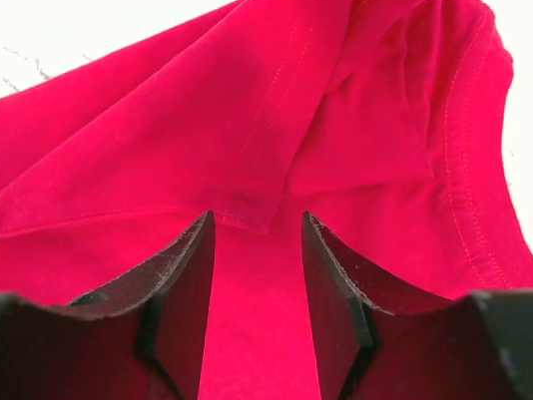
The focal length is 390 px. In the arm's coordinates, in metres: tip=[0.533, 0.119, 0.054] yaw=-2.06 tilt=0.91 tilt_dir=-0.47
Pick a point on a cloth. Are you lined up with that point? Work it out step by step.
Cloth: pixel (338, 94)
Spot straight below the gripper: (259, 218)
Gap right in the picture ≈ 0.037 m
Gap up in the picture ≈ 0.055 m
Picture right, in the arm's axes = (cos(yaw), sin(yaw)) = (cos(-2.06), sin(-2.06)) = (-0.470, -0.883)
Picture up, in the arm's axes = (-sin(yaw), cos(yaw)) = (0.883, -0.470)
Move = gap right * picture right + gap up * picture up = 0.037 * (-0.470, -0.883) + 0.055 * (0.883, -0.470) = (0.031, -0.059) m
New position = tip + move = (0.533, 0.119) + (0.031, -0.059) = (0.564, 0.060) m
Distance to move = sqrt(0.031^2 + (-0.059)^2) = 0.067 m
Lined up (within 0.02 m)? 0.067 >= 0.02, so no
